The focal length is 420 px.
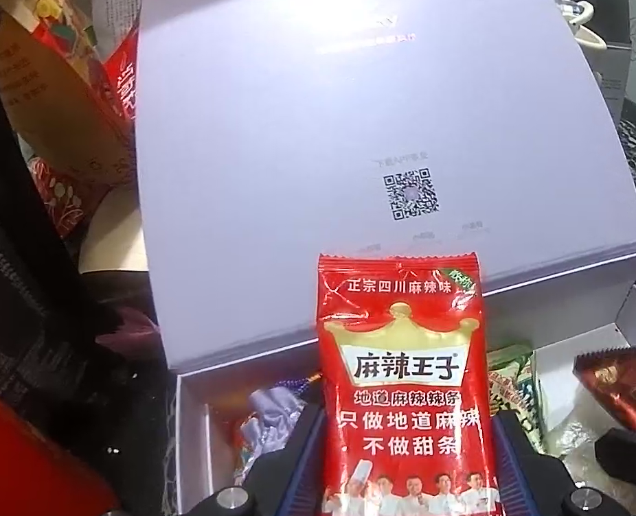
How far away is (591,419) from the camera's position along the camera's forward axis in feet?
0.489

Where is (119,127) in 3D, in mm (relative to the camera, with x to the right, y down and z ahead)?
(-104, -68, 193)

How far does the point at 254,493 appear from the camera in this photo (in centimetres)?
7.9

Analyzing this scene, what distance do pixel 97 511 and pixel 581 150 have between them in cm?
27.3

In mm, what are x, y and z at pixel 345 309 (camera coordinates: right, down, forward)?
(9, 17, 137)

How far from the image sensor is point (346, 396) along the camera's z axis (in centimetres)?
11.5

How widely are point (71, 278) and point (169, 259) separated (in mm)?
77

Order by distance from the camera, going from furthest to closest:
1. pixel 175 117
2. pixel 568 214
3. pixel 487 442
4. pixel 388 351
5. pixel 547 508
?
pixel 175 117 > pixel 568 214 > pixel 388 351 > pixel 487 442 > pixel 547 508

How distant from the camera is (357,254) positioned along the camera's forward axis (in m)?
0.158

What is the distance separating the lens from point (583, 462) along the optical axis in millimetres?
136

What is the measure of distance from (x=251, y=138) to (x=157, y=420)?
15.6cm

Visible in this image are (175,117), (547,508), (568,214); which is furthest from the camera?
(175,117)

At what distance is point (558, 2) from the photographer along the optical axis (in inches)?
7.57

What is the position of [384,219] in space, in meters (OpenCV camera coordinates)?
(0.025, -0.015, 0.160)

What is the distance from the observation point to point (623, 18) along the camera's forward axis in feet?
0.762

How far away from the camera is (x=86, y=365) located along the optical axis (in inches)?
8.36

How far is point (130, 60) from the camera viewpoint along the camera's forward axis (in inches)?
11.38

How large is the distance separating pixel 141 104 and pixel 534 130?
0.582ft

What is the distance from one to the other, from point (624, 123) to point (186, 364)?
46.1 centimetres

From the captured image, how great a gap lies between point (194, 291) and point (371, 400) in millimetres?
85

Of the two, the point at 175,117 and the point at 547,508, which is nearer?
the point at 547,508

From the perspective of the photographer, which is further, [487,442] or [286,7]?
[286,7]

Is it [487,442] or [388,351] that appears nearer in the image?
[487,442]
